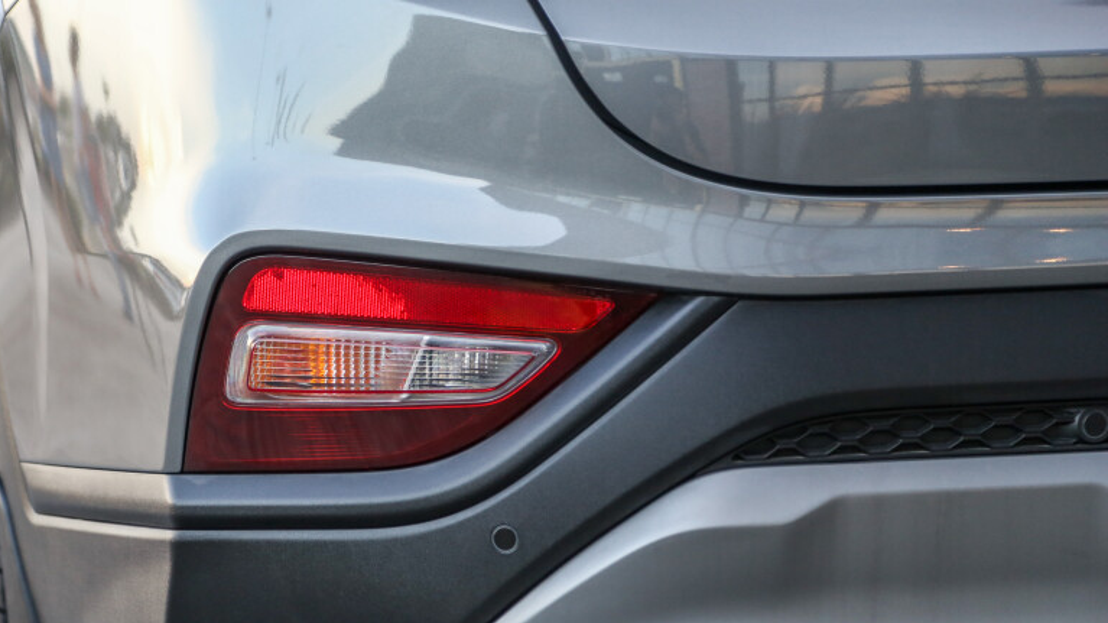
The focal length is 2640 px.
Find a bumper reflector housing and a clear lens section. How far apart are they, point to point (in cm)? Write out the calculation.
Bumper reflector housing: pixel (379, 362), depth ≈ 208.0 cm
Clear lens section: pixel (377, 364), depth ≈ 208.0 cm
Difference in the image plane ≈ 0.3 cm
Depth difference = 208.0 − 208.0 = 0.0 cm
Distance = √(difference in the image plane² + depth difference²) = √(0.3² + 0.0²) = 0.3 cm
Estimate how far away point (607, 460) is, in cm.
205.4
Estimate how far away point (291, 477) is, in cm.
207.4
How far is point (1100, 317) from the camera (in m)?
2.060
